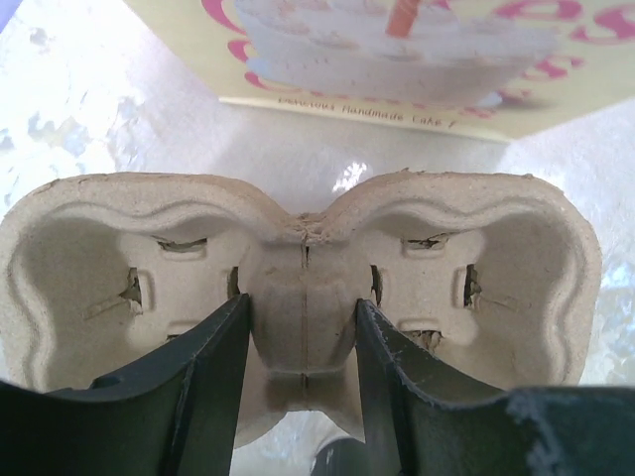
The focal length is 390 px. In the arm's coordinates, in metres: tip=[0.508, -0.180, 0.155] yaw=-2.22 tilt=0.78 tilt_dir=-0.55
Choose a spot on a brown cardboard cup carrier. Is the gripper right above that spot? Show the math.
Brown cardboard cup carrier: pixel (298, 268)
Where the gripper would land: (302, 304)
Gap right in the picture ≈ 0.001 m
Gap up in the picture ≈ 0.016 m
Picture right, in the arm's axes = (cos(yaw), sin(yaw)) = (cos(-2.22), sin(-2.22)) = (-0.605, -0.797)
Picture up, in the arm's axes = (-sin(yaw), cos(yaw)) = (0.797, -0.605)
Move = gap right × picture right + gap up × picture up = 0.001 × (-0.605, -0.797) + 0.016 × (0.797, -0.605) = (0.012, -0.010) m
New position = tip + move = (0.508, -0.180) + (0.012, -0.010) = (0.520, -0.190) m
Length of the move = √(0.012² + (-0.010)²) = 0.016 m
Lined up (within 0.02 m)? 0.016 < 0.02, so yes
